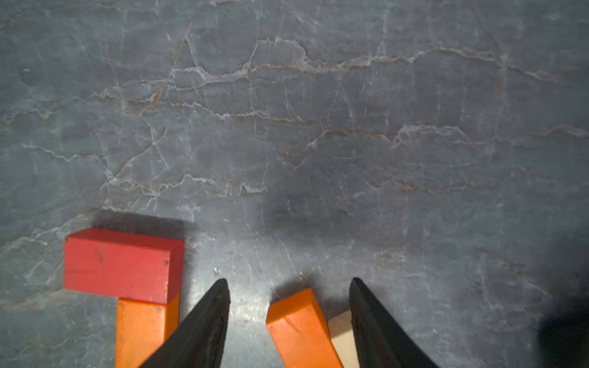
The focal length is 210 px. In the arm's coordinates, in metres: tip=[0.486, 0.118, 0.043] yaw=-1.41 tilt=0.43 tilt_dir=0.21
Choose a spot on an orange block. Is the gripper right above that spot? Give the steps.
Orange block: pixel (295, 320)
Spot straight below the gripper: (291, 263)
Gap right in the image: about 0.003 m
Gap up in the image: about -0.024 m
Image right, in the arm's axes = (cos(yaw), sin(yaw)) = (cos(-1.41), sin(-1.41)) = (0.160, -0.987)
Image up, in the arm's axes = (-sin(yaw), cos(yaw)) = (0.987, 0.160)
Move = gap right * image right + gap up * image up = 0.003 * (0.160, -0.987) + (-0.024) * (0.987, 0.160) = (-0.023, -0.007) m
Goal = tip + move = (0.486, 0.118) + (-0.023, -0.007) = (0.463, 0.111) m
Length of the move = sqrt((-0.023)^2 + (-0.007)^2) = 0.024 m
Lined up (within 0.02 m)? 0.024 >= 0.02, so no
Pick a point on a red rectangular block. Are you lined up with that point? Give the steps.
Red rectangular block: pixel (129, 266)
Spot straight below the gripper: (291, 263)
Gap right in the image: about -0.091 m
Gap up in the image: about 0.003 m
Image right, in the arm's axes = (cos(yaw), sin(yaw)) = (cos(-1.41), sin(-1.41)) = (0.160, -0.987)
Image up, in the arm's axes = (-sin(yaw), cos(yaw)) = (0.987, 0.160)
Move = gap right * image right + gap up * image up = -0.091 * (0.160, -0.987) + 0.003 * (0.987, 0.160) = (-0.012, 0.090) m
Goal = tip + move = (0.486, 0.118) + (-0.012, 0.090) = (0.474, 0.208) m
Length of the move = sqrt((-0.012)^2 + 0.090^2) = 0.091 m
Lined up (within 0.02 m)? 0.091 >= 0.02, so no
